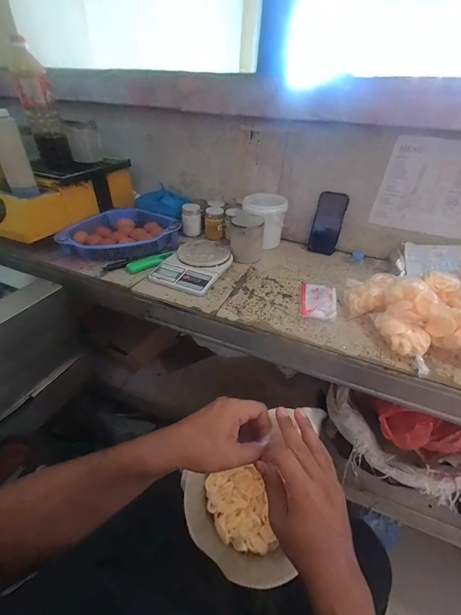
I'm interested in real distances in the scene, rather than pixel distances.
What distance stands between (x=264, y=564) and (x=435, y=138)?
3.119ft

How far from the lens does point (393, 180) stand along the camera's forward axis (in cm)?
69.2

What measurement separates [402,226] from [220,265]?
1.616 feet

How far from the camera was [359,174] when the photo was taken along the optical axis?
71.1cm

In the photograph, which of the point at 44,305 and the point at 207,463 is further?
the point at 44,305

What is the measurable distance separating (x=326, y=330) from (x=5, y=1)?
1.32 meters

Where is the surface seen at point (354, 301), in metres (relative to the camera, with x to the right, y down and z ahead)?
(0.255, -0.011, 0.574)

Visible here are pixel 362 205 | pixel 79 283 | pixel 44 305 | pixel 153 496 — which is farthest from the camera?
pixel 362 205

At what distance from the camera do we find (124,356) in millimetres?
922

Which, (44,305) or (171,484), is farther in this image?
(44,305)

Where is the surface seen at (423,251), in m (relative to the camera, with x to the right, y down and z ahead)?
(0.486, -0.140, 0.701)

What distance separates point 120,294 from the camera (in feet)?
2.12

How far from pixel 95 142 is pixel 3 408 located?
77.3 centimetres

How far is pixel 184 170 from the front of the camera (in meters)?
0.89

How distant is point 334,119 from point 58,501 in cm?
85.8

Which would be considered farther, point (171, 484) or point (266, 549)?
point (266, 549)

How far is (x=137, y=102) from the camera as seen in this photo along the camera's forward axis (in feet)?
2.58

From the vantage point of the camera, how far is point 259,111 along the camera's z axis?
708mm

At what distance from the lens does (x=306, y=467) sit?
290 millimetres

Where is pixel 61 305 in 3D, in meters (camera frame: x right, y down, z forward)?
(-0.377, -0.004, 0.622)

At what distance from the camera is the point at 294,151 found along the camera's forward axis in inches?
28.85

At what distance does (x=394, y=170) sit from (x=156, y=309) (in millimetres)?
666

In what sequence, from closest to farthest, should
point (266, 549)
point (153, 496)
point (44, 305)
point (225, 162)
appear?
1. point (153, 496)
2. point (266, 549)
3. point (44, 305)
4. point (225, 162)
